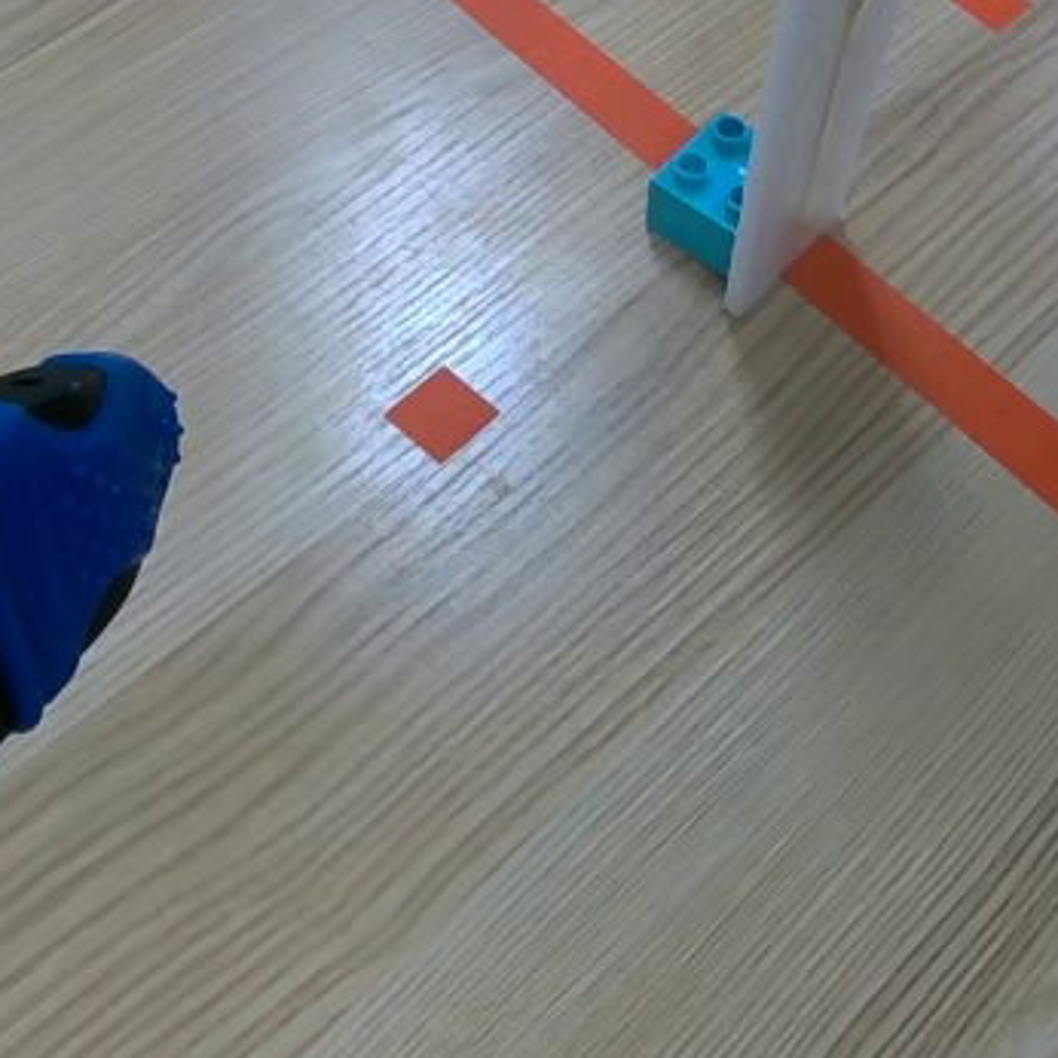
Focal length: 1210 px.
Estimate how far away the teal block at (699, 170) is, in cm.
31.4
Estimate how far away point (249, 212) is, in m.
0.321
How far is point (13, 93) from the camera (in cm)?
34.1
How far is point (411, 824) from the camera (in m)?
0.245
